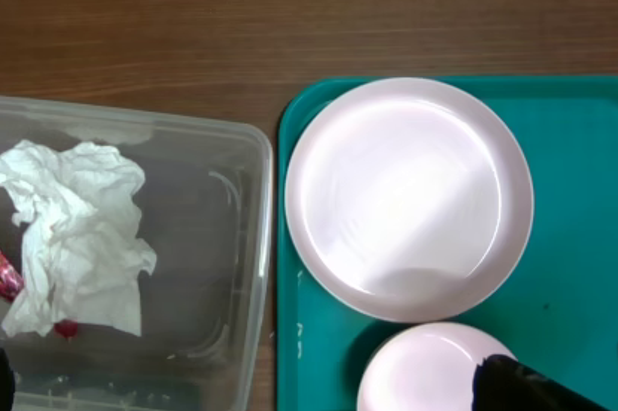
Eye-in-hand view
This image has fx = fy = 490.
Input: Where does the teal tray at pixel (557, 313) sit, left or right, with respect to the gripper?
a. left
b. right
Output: b
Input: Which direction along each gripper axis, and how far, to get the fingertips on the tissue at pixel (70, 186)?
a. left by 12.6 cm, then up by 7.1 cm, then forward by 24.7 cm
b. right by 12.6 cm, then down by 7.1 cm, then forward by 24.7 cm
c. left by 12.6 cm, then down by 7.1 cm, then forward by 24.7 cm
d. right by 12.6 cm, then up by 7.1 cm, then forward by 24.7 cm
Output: c
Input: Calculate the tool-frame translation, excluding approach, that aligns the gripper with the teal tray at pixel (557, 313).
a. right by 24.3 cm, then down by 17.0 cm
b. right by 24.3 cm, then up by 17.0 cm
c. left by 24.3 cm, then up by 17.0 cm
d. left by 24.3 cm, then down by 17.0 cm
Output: a
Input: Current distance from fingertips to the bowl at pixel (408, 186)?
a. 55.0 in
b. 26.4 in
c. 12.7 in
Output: c
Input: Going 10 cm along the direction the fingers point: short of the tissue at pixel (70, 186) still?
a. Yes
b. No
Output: a
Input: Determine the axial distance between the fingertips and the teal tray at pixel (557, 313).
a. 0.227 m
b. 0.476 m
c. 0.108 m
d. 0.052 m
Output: a
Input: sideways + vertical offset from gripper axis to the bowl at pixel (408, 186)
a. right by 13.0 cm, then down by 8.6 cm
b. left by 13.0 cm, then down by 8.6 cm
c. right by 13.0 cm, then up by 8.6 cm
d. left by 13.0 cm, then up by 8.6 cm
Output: a
